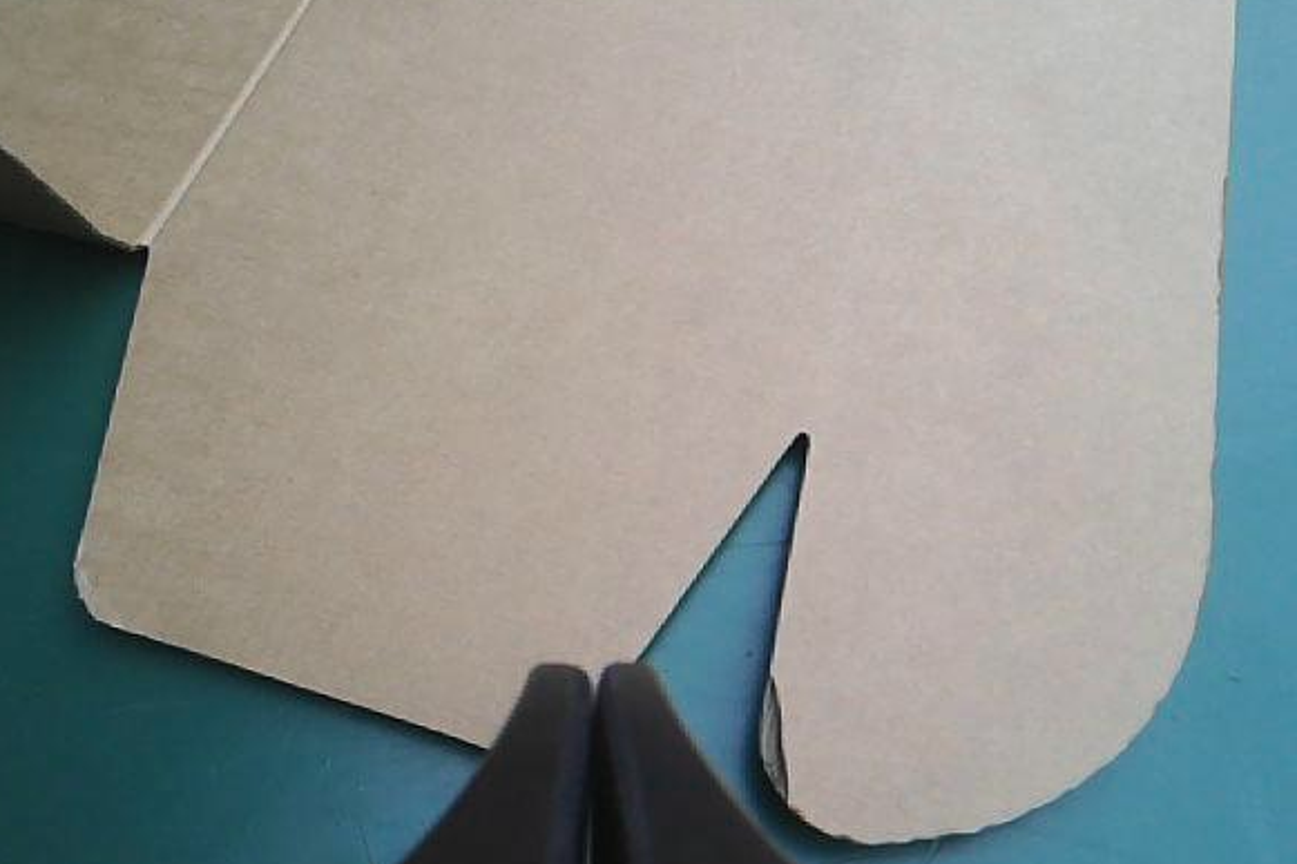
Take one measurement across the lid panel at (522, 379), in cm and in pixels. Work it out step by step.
True size ≈ 27.7 cm
Edges: (127, 360), (1210, 414)
Size in the image = sqrt((1210 - 127)^2 + (414 - 360)^2) = 1084 px
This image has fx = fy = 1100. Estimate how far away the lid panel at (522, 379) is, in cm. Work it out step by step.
Depth = focal length * true size / size in the image = 1100 * 27.7 / 1084 = 28.1 cm
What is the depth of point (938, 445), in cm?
27.7
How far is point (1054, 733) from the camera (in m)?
0.24
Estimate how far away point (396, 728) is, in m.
0.24
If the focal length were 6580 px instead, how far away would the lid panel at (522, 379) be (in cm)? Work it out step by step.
Depth = focal length * true size / size in the image = 6580 * 27.7 / 1084 = 168.1 cm
